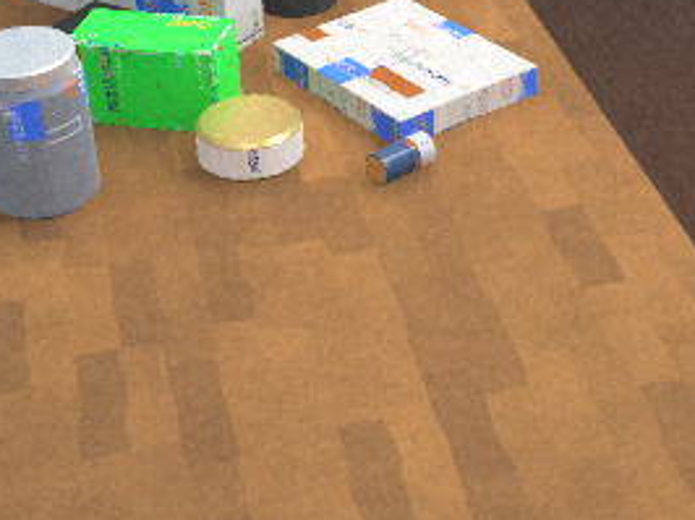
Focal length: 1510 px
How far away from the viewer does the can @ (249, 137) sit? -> 1.18 metres
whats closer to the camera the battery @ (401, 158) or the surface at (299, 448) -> the surface at (299, 448)
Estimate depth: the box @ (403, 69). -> 1.27 metres
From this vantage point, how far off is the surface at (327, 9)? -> 1.44 metres
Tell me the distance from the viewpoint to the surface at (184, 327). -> 1.03 metres
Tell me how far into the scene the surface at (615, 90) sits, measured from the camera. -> 2.69 metres
